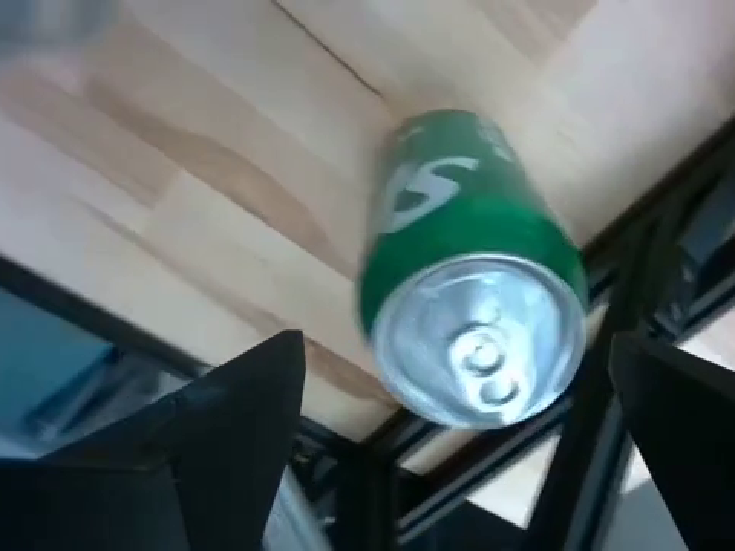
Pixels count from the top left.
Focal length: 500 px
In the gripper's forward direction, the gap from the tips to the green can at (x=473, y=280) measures 1.4 cm.
